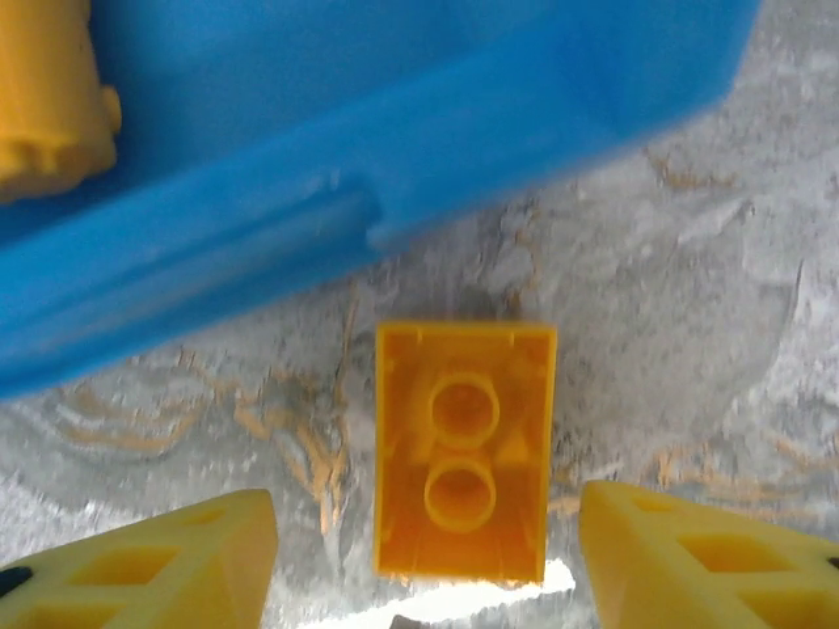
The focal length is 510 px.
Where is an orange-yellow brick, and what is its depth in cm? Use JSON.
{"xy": [462, 446], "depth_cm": 9.3}
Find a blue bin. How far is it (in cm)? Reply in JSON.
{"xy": [393, 118], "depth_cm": 5.4}
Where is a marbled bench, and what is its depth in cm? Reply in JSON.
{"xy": [682, 302], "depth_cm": 10.9}
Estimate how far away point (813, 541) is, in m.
0.067
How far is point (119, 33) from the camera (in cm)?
11.0
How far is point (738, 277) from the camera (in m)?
0.108
